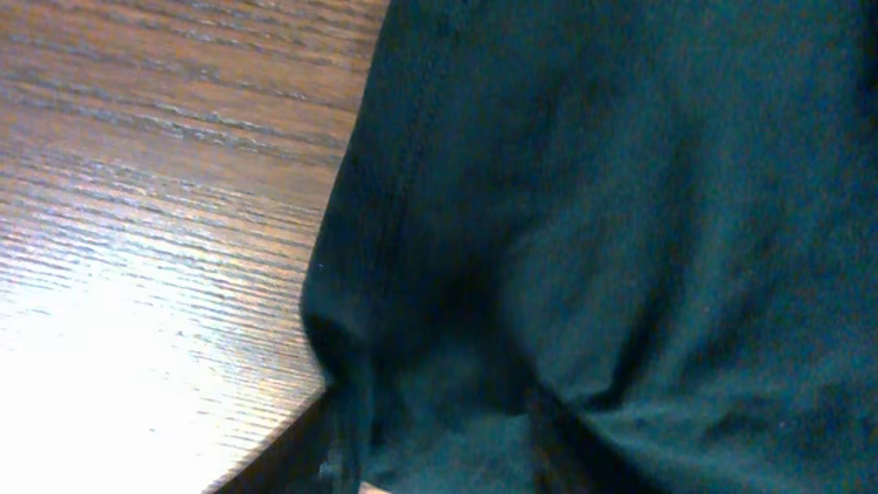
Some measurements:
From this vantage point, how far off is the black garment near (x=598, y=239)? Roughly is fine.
I'd estimate 0.09 m.
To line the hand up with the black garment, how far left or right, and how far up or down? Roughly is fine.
It needs 0.03 m right and 0.03 m up.
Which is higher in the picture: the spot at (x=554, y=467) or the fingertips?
In the picture, the fingertips appear higher than the spot at (x=554, y=467).
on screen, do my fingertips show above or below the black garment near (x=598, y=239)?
In the camera image, the fingertips are below the black garment near (x=598, y=239).
